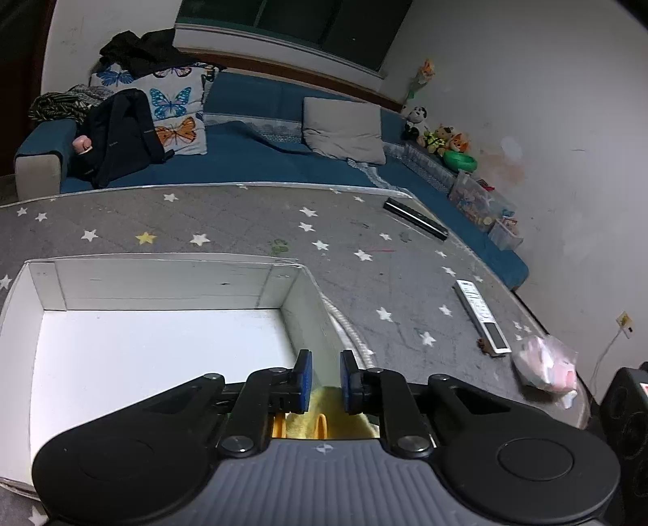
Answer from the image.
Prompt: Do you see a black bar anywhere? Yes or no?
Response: yes

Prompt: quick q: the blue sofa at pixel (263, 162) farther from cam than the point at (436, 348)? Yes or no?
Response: yes

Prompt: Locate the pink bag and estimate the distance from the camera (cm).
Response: (547, 368), 35.3 cm

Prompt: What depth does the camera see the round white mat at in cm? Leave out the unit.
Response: not in the image

